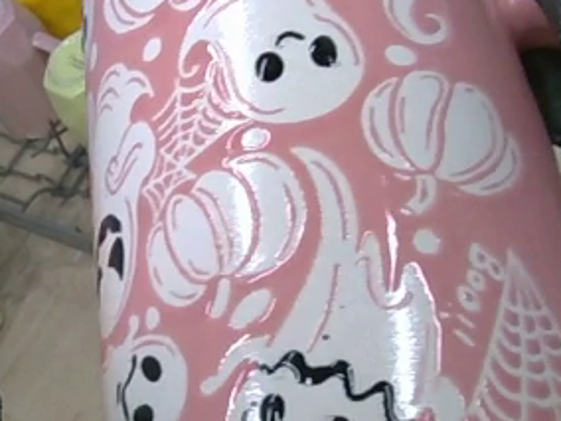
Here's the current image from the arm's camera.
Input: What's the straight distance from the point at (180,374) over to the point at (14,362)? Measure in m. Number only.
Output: 0.503
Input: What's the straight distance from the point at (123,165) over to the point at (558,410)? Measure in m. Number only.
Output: 0.076
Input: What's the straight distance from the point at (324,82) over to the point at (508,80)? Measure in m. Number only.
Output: 0.032
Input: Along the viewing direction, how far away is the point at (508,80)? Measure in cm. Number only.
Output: 13.0
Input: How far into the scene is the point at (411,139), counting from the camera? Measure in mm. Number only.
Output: 115
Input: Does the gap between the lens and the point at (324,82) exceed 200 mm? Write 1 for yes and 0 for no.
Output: 0
